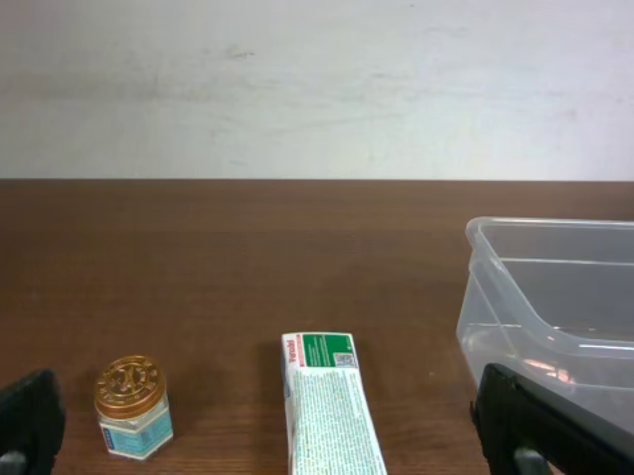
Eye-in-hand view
- If I slice the image with a vertical cut through the gripper, which piece, right or left, would contain the jar? Return JSON.
- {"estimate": "left"}
- When listing objects in order starting from the image's left edge, does the jar come after or before the gripper? Return JSON.
- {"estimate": "before"}
